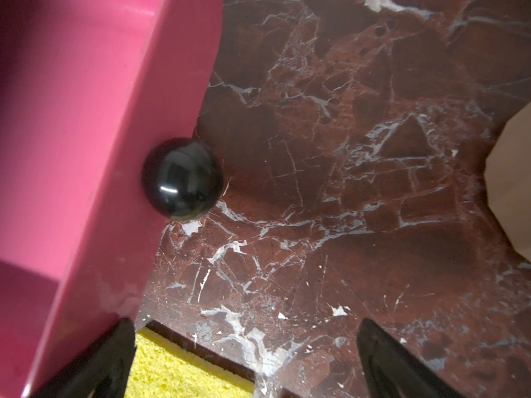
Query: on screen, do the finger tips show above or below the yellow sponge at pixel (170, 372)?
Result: above
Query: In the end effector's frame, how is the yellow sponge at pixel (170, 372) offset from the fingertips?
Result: left 0.067 m, down 0.130 m, forward 0.053 m
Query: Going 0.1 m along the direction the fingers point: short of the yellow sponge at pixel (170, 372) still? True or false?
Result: false
